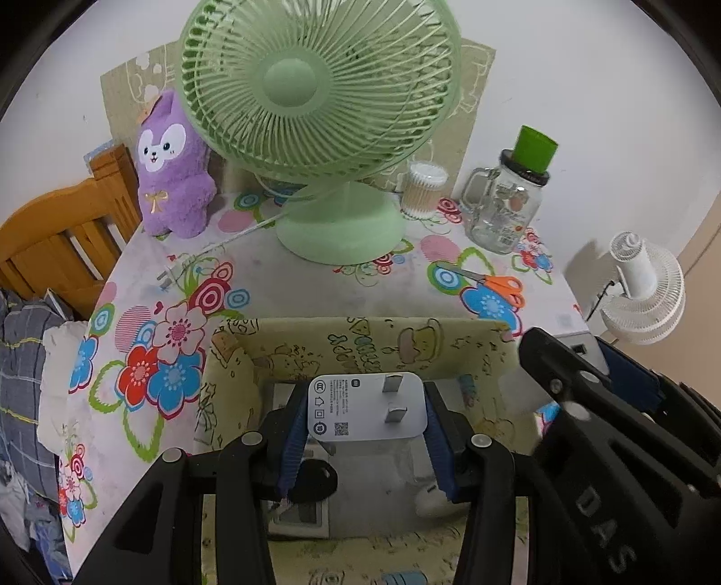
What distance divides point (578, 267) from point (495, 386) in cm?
74.1

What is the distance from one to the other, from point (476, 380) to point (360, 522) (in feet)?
0.475

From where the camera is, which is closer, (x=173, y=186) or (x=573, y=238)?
(x=173, y=186)

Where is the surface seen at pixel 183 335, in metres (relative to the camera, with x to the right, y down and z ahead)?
(-0.191, 0.022, 0.248)

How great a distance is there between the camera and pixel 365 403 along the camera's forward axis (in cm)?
10.5

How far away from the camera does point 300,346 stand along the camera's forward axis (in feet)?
0.569

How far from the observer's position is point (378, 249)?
13.08 inches

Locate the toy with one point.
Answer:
(174,180)

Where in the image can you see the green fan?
(316, 86)

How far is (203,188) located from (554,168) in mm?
600

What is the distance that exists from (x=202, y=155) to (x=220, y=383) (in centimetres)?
30.6

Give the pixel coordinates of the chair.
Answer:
(59, 239)

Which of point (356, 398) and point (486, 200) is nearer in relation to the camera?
point (356, 398)

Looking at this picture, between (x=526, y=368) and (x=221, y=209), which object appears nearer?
(x=526, y=368)

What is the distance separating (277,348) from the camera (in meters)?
0.175

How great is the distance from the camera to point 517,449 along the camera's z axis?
142 mm

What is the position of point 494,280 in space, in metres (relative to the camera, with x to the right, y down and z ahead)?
(0.171, -0.045, 0.334)

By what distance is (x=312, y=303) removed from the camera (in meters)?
0.287

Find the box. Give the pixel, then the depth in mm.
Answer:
[361, 347], 178 mm

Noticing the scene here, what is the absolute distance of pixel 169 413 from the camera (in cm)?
20.2

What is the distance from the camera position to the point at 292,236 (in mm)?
326
